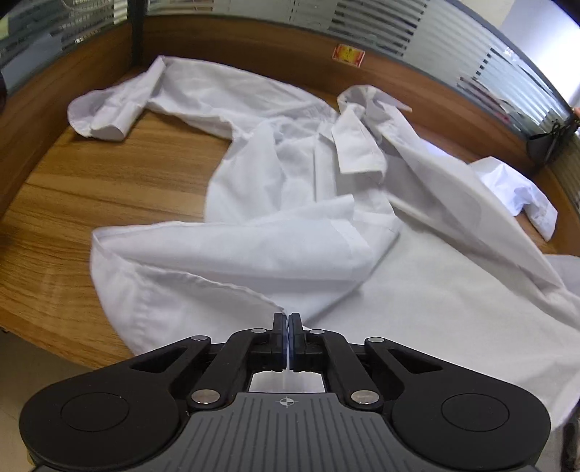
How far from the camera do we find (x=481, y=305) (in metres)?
0.30

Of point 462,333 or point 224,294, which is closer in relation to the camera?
point 224,294

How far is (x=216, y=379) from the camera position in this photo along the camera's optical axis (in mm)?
63

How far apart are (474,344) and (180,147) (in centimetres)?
45.5

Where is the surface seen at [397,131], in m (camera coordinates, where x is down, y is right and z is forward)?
(-0.189, 0.173, 0.395)

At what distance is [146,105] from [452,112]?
65.9 cm

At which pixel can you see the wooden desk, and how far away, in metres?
(108, 181), 0.259 metres

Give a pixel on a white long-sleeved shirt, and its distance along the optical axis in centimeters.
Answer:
(297, 225), 20.7 centimeters

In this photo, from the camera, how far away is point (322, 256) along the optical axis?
19.8cm

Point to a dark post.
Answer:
(135, 32)

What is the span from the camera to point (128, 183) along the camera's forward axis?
10.44 inches

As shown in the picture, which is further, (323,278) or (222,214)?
(222,214)

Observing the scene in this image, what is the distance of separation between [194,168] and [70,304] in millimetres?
208

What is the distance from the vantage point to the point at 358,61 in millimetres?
455

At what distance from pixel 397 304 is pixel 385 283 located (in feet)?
0.09

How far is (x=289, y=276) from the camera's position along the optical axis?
0.623 ft

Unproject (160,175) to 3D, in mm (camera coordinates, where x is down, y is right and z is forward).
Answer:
(-82, -156, 283)

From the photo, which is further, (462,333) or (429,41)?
(429,41)

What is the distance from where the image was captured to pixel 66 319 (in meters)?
0.17

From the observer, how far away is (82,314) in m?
0.18
